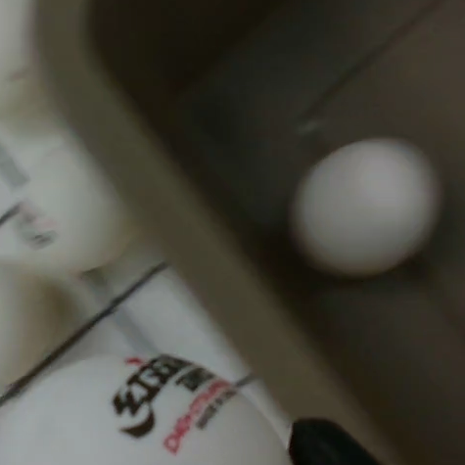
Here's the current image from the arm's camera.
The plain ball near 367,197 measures 4.4 centimetres across.
